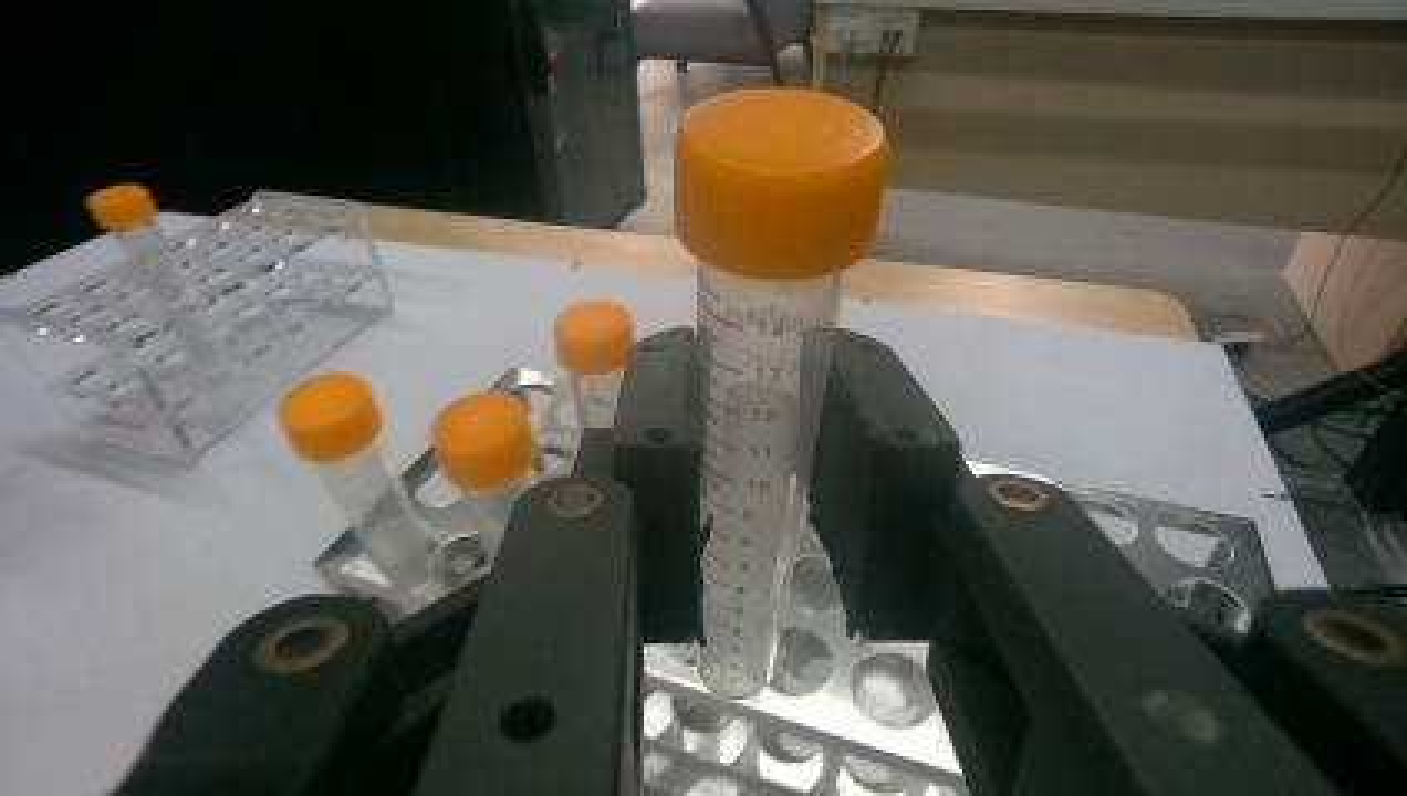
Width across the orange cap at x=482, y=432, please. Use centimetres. 2.0 centimetres
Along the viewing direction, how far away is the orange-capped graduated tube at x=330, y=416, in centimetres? 16.3 centimetres
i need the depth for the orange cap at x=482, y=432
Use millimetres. 150 millimetres
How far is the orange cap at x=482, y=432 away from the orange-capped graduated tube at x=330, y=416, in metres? 0.041 metres
